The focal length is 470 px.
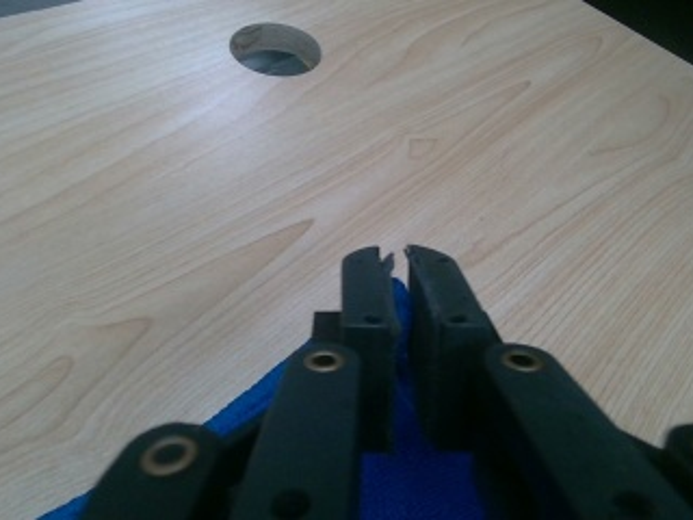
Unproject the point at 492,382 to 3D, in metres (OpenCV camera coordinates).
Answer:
(0.021, 0.018, 0.068)

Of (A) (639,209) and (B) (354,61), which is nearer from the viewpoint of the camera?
(A) (639,209)

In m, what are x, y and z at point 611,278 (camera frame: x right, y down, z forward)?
(0.115, 0.008, 0.202)

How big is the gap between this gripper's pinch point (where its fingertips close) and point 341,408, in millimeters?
54

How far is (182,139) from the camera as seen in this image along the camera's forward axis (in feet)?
0.673

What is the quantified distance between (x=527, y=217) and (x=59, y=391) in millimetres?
193

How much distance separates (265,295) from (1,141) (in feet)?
0.415

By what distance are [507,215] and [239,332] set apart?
0.129 metres

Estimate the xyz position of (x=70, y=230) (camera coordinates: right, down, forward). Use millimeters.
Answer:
(-100, -11, 170)

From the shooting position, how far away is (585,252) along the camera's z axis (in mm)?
208

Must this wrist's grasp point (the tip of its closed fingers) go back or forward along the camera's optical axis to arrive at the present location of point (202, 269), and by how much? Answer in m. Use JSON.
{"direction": "forward", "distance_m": 0.057}

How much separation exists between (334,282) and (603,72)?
247 millimetres

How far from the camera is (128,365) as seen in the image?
0.481ft

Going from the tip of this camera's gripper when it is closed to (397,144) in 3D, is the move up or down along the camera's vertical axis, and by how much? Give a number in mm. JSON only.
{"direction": "up", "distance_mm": 63}

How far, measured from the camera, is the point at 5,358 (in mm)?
142

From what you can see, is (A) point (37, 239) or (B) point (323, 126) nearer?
(A) point (37, 239)

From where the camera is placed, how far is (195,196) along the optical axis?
18.9cm

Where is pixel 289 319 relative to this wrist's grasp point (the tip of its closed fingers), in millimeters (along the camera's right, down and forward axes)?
(-30, 13, 51)

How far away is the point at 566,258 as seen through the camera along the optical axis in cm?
20.4

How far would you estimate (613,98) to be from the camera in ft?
0.934

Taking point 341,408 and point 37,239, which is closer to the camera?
point 341,408

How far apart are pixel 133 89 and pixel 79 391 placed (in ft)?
0.468

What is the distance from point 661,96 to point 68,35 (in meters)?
0.346

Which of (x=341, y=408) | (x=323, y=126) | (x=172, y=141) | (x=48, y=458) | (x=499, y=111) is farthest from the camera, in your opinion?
(x=499, y=111)

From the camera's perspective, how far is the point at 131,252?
16.9 centimetres

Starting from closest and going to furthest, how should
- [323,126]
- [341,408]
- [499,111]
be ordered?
[341,408] < [323,126] < [499,111]

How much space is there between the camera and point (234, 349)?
0.156 m
